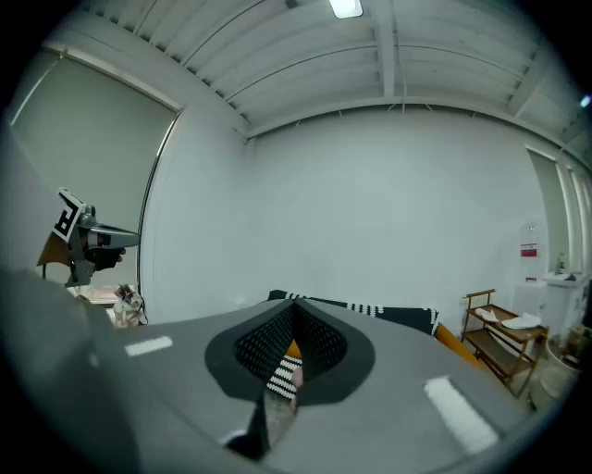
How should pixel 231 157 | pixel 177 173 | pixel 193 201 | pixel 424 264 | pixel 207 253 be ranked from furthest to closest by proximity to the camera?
pixel 231 157 > pixel 207 253 > pixel 193 201 > pixel 177 173 > pixel 424 264

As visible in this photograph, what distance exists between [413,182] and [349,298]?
47.02 inches

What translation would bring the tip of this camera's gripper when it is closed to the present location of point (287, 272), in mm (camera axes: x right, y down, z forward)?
(-89, 371, 1309)

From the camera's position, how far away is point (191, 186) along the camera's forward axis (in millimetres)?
1193

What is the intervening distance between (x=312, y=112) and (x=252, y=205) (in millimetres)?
1367

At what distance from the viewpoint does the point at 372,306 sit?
1.010m

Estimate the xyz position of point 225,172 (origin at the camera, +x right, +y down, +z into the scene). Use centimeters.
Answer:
(-89.7, -74.7, 157.5)

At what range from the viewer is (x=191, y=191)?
120.0cm

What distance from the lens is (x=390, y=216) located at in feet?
3.516

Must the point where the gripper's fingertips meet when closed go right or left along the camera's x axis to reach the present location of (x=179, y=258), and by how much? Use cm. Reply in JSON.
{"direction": "left", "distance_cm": 111.0}

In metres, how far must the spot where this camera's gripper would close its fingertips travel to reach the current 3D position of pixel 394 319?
1.279

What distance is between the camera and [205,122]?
4.009ft

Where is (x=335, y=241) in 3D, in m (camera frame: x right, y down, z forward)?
(0.358, 0.085, 1.256)

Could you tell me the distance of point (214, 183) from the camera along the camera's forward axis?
4.743ft

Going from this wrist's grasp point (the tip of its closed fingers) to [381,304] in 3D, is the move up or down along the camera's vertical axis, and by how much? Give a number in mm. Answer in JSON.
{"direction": "down", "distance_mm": 564}

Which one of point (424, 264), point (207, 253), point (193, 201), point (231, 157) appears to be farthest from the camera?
point (231, 157)

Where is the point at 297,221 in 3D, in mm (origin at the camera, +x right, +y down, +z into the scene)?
(10, -106, 1441)

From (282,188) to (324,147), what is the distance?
2.181ft

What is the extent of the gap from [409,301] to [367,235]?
67.8 cm

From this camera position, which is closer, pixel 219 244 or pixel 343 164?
pixel 343 164

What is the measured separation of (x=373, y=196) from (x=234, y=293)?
1.965m

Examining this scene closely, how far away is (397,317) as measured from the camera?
87.8 cm

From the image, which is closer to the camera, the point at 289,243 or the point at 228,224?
the point at 289,243

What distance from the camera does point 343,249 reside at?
1.214m

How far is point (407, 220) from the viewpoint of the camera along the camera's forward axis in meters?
1.006

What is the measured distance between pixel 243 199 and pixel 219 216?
41.2 centimetres
